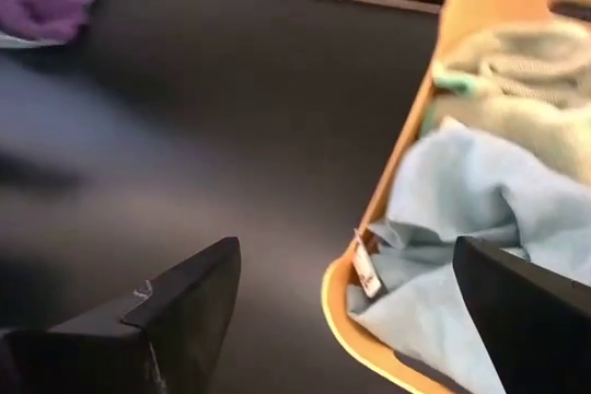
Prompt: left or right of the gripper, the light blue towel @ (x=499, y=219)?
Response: right

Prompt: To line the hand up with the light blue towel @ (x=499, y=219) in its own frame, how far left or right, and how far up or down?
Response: right: 4.1 inches, down: 1.5 inches

